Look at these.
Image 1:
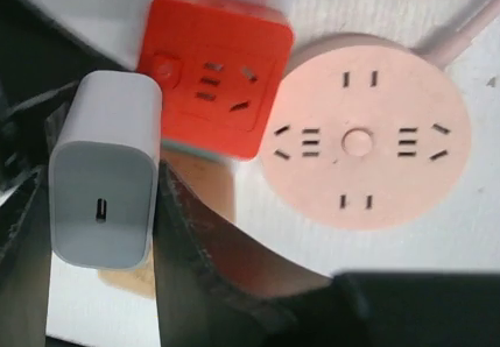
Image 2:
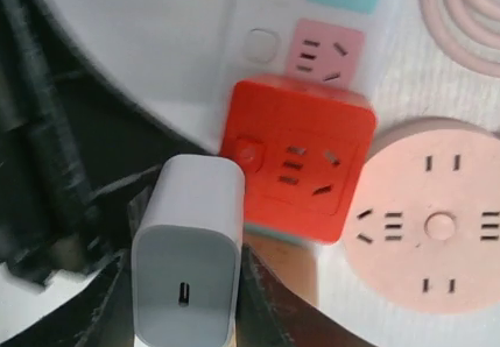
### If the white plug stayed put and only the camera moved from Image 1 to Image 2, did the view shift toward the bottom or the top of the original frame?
The top

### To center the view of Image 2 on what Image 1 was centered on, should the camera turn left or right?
Right

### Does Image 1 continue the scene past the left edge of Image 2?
No

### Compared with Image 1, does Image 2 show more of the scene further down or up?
Up

